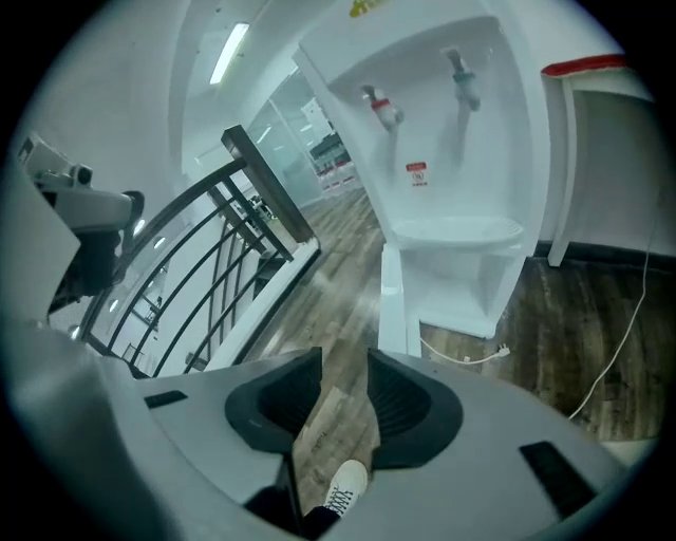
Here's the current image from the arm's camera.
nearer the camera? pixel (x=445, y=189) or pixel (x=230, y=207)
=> Pixel (x=445, y=189)
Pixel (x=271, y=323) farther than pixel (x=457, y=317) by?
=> About 58.9 cm
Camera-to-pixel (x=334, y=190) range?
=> About 286.9 cm
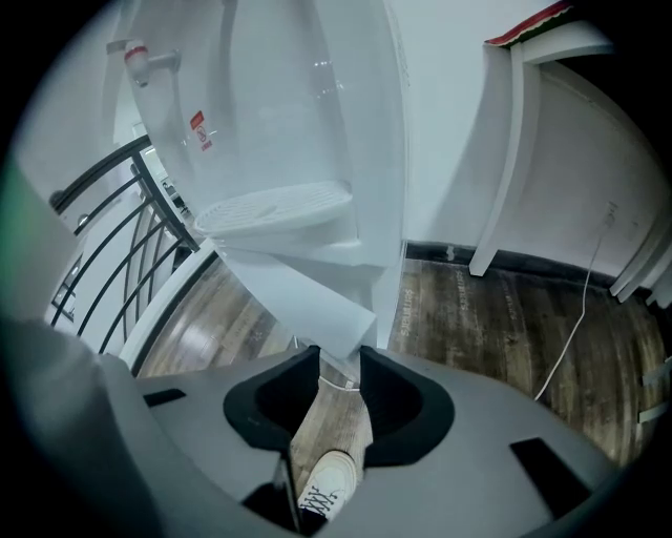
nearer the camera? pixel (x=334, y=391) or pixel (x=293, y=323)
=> Pixel (x=293, y=323)
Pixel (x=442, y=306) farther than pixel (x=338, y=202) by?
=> About 39.0 cm
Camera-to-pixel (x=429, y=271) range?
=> About 58.1 cm
